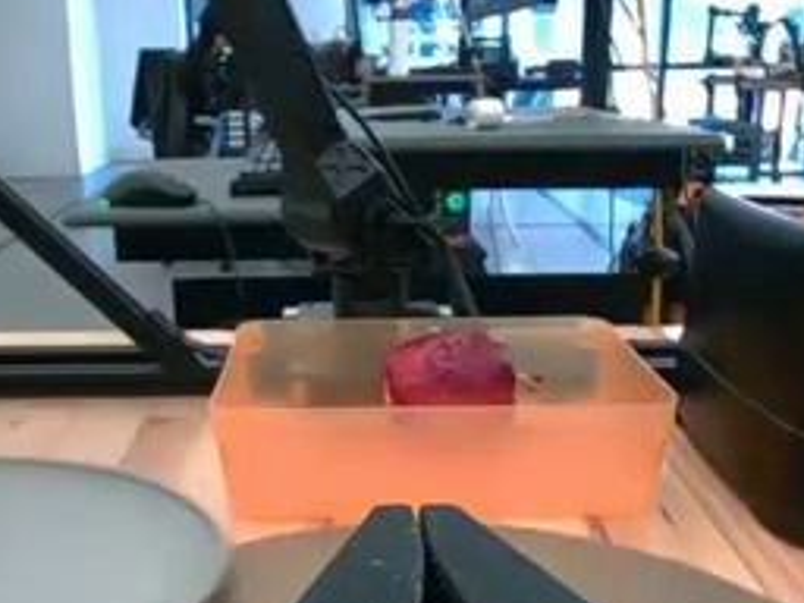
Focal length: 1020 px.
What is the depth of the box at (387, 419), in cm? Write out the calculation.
Real size ≈ 24.4 cm
Edges: (215, 421), (670, 416)
Size in the image = √((670 - 215)² + (421 - 416)²) = 455 px
Distance = focal length × real size / size in the image = 1020 × 24.4 / 455 = 54.7 cm
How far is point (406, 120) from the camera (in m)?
1.297
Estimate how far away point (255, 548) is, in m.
0.512
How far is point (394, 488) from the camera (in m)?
0.565
